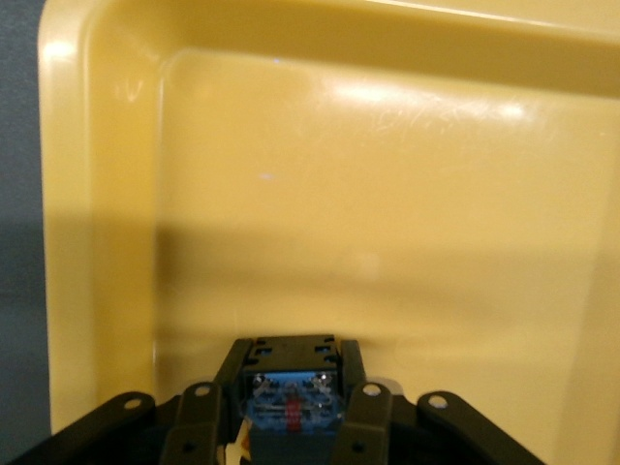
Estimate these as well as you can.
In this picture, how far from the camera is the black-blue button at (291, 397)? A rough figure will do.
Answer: about 13 centimeters
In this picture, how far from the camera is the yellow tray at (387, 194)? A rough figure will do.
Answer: about 15 centimeters
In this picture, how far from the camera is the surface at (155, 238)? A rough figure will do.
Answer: about 14 centimeters
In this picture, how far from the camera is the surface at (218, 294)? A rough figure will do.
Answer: about 15 centimeters
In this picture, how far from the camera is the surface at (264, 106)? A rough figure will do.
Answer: about 14 centimeters
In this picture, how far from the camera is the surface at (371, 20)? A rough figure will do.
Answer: about 12 centimeters
